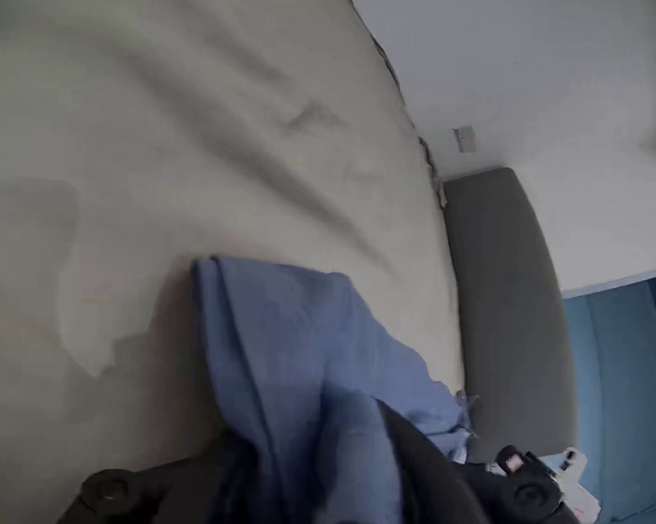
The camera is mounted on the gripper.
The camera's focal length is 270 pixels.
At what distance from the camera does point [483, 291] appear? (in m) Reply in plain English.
The depth of point [483, 291] is 1.07 m.
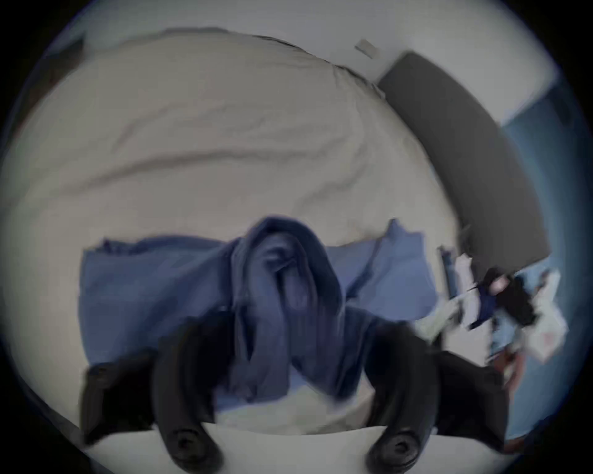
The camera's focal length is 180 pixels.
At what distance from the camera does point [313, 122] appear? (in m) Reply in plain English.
The depth of point [313, 122] is 0.28 m.
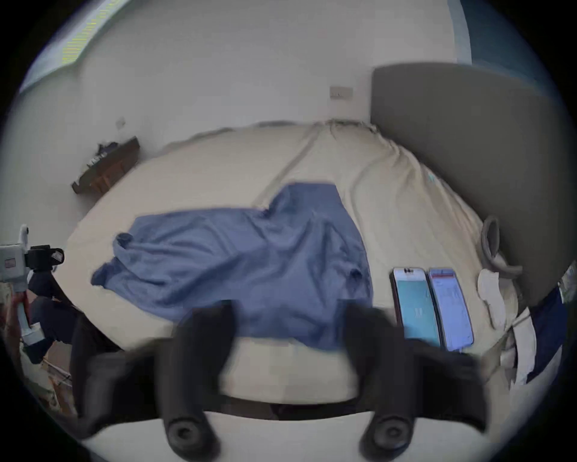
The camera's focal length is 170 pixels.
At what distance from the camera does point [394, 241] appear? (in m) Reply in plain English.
The depth of point [394, 241] is 0.31 m.
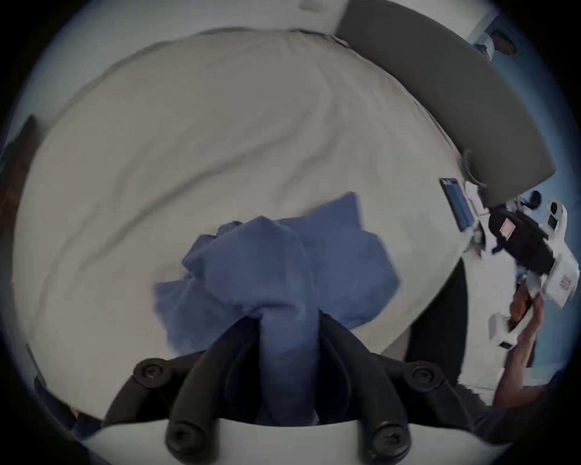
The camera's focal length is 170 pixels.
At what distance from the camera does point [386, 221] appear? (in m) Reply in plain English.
The depth of point [386, 221] is 0.25 m.
